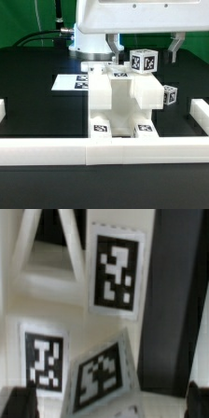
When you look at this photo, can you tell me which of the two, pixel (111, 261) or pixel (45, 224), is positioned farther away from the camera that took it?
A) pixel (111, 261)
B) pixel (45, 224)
B) pixel (45, 224)
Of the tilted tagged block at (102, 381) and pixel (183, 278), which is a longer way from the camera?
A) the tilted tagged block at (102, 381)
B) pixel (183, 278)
B) pixel (183, 278)
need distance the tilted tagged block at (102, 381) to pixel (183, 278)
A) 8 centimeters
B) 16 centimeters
B) 16 centimeters
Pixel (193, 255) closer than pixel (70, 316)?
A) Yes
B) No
B) No
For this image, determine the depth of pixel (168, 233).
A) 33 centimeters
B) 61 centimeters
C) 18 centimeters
C) 18 centimeters
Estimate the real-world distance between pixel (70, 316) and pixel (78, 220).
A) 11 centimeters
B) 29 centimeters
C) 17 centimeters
A) 11 centimeters
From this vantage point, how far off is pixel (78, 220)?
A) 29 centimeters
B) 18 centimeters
B) 18 centimeters
